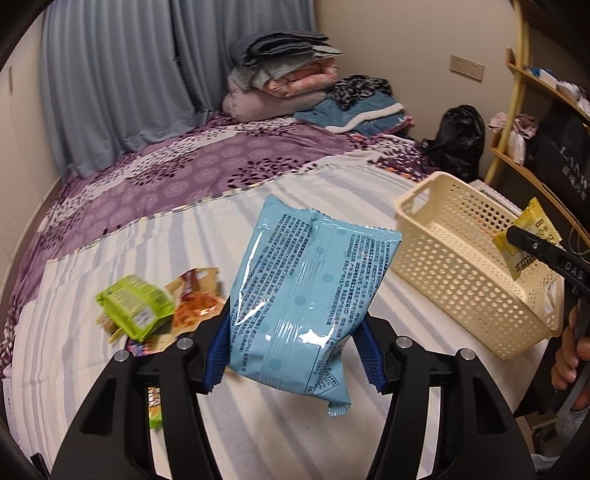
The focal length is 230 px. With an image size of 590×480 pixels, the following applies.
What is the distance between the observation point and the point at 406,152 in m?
0.843

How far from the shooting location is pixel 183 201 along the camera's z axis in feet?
2.058

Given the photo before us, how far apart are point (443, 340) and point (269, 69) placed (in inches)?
49.09

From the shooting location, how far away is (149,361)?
0.065 meters

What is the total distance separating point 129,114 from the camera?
896mm

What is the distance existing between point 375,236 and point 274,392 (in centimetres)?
19.6

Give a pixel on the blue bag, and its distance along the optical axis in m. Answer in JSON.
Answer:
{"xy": [305, 288], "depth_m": 0.097}

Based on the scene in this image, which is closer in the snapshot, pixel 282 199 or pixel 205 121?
pixel 282 199

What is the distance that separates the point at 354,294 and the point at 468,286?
0.678ft

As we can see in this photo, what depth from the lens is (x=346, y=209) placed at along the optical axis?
42.6 cm

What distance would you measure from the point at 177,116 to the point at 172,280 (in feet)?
3.876

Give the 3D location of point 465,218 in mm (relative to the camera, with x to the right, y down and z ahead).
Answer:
(309, -41, 316)

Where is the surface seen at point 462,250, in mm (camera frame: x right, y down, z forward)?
(306, 15, 323)

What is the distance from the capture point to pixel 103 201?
0.677 meters

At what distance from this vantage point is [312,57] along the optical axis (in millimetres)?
901

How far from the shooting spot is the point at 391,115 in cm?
96.4

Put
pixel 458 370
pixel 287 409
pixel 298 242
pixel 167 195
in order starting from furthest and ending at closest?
1. pixel 167 195
2. pixel 287 409
3. pixel 298 242
4. pixel 458 370

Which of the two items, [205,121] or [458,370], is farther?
[205,121]
